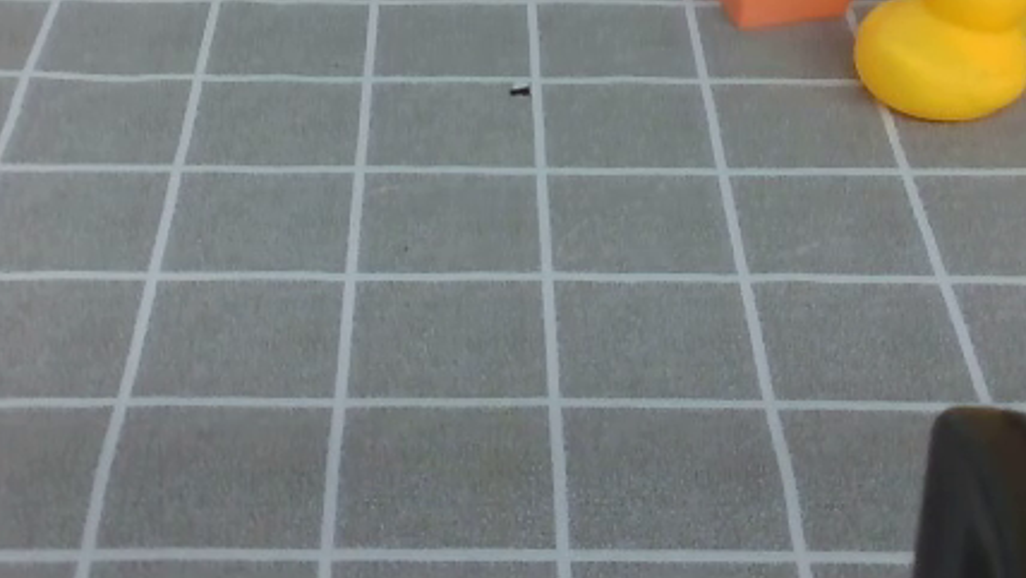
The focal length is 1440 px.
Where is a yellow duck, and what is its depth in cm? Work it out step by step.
Position in the image: (940, 53)
Edge pixels: (863, 21), (1019, 30)
Apparent size = √((1019 − 863)² + (30 − 21)²) = 156 px
Actual size ≈ 4.4 cm
Depth = focal length × actual size / apparent size = 1440 × 4.4 / 156 = 40.6 cm
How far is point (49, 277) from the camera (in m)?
0.378
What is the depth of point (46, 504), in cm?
32.3
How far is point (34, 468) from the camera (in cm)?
33.0
